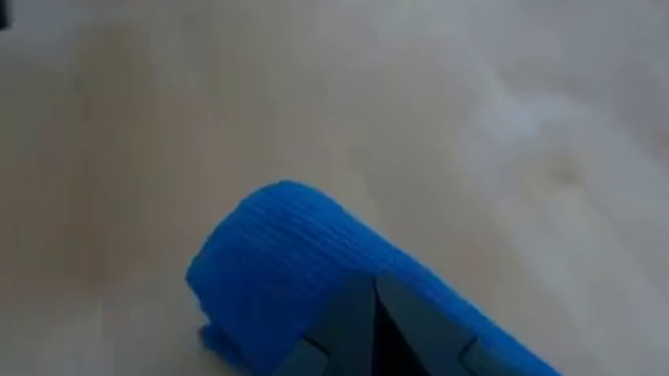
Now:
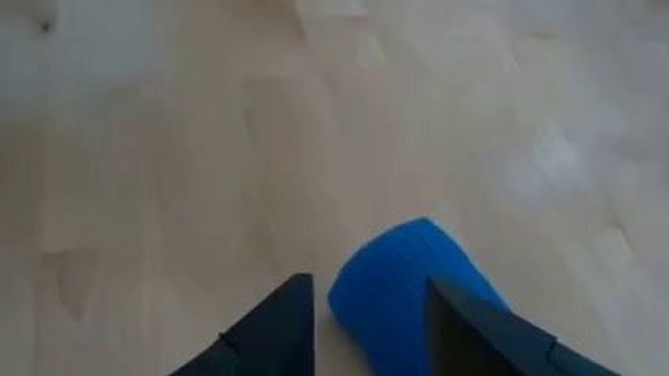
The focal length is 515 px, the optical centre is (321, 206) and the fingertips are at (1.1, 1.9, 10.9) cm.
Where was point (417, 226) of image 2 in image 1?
[282, 193]
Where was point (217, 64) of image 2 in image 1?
[38, 8]
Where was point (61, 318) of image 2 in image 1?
out of view
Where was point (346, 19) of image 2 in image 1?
out of view
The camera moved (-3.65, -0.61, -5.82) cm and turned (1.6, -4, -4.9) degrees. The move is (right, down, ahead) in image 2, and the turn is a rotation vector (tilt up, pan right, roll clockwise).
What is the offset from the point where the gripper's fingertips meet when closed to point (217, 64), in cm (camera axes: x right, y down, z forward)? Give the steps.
Same point in image 1: (38, 8)
Lens distortion: small
Without the rotation = (38, 8) rotated by (-1.6, 4, 4.9) degrees = (102, 10)
Parallax in x = 102 - 217 = -115 px
Pixels from centre = 102 - 321 = -219 px
Depth = (focal length × move right - pixels from centre × move ahead) / parallax = (515 × (-3.65) - (-219) × (-5.82)) / (-115) = (-1879.75 - 1274.58) / (-115) = -3154.33 / (-115) = 27.4 cm
Right of the camera = (x - centre x) × depth / focal length = (217 - 321) × 27.4 / 515 = -5.5 cm
Down from the camera = (y - centre y) × depth / focal length = (64 - 206) × 27.4 / 515 = -7.6 cm
Offset = (right, down, depth) - fingertips = (-5.5, -7.6, 27.4) - (1.1, 1.9, 10.9) = (-6.6, -9.5, 16.5) cm
Between the fingers? no
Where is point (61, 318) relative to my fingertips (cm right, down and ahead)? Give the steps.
Same point in image 1: out of view, so can't triangulate
Estimated depth ≈ 17.8 cm
Right of the camera = (x - centre x) × depth / focal length = (61 - 321) × 17.8 / 515 = -9.0 cm
Down from the camera = (y - centre y) × depth / focal length = (318 - 206) × 17.8 / 515 = 3.9 cm
Offset = (right, down, depth) - fingertips = (-9.0, 3.9, 17.8) - (1.1, 1.9, 10.9) = (-10.1, 2.0, 6.9) cm
Between the fingers? no
